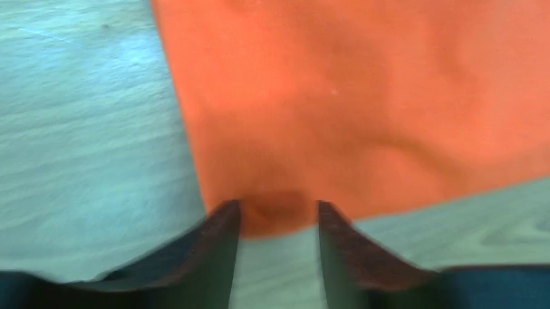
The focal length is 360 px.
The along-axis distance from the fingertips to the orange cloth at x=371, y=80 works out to 5 centimetres.
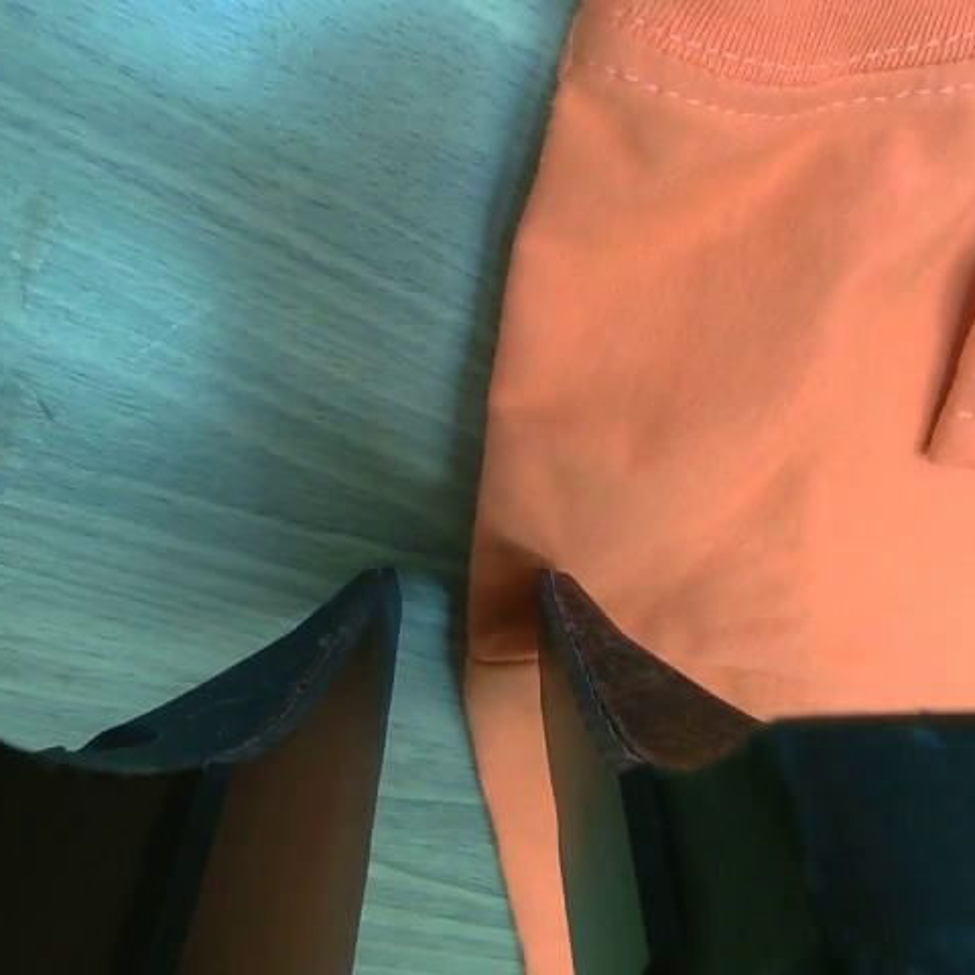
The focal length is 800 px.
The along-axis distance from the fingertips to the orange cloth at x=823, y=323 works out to 3 centimetres.
